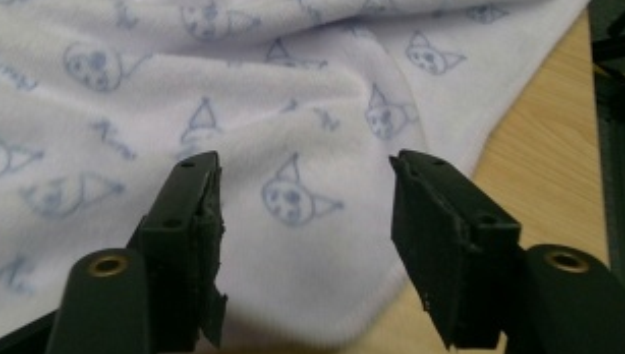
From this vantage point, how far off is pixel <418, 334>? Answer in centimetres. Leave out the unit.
15.5
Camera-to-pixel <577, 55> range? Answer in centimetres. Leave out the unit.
25.3
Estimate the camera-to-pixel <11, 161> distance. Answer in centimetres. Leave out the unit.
14.6
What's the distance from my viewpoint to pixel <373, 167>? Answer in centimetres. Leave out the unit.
18.3
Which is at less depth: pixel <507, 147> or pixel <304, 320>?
pixel <304, 320>
